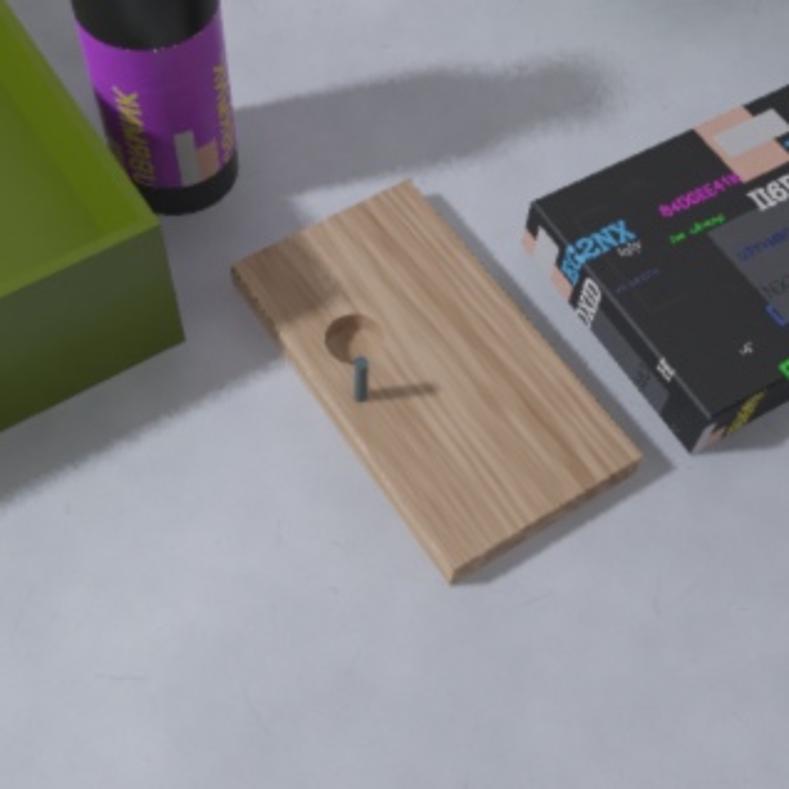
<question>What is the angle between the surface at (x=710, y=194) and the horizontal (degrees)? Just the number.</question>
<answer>0</answer>
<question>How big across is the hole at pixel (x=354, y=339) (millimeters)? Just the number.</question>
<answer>20</answer>
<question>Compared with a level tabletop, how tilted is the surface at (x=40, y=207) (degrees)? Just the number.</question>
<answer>0</answer>
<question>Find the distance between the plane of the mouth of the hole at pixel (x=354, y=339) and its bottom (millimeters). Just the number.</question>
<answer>8</answer>
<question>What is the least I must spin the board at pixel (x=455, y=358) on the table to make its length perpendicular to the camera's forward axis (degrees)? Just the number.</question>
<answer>57</answer>
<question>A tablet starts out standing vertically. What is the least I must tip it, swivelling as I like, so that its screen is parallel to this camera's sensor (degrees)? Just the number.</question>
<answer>59</answer>
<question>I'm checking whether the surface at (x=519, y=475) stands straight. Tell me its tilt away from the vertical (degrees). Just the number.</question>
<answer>90</answer>
